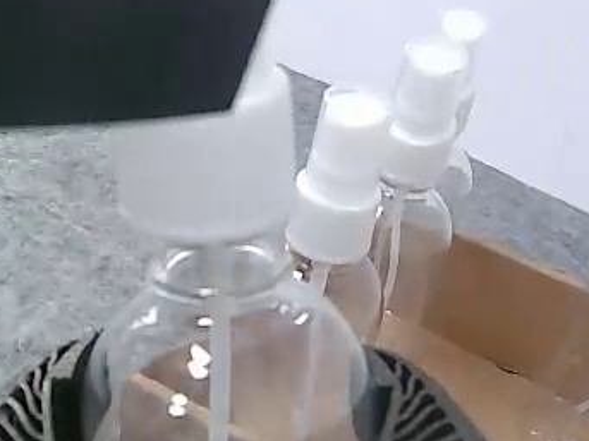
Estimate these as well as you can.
The spot at pixel (x=435, y=175) appears at a camera distance of 9 inches.
Between the spot at pixel (x=536, y=205) and the spot at pixel (x=541, y=304), the object deeper in the scene is the spot at pixel (x=536, y=205).
The camera is separated from the spot at pixel (x=97, y=422) by 4 inches.
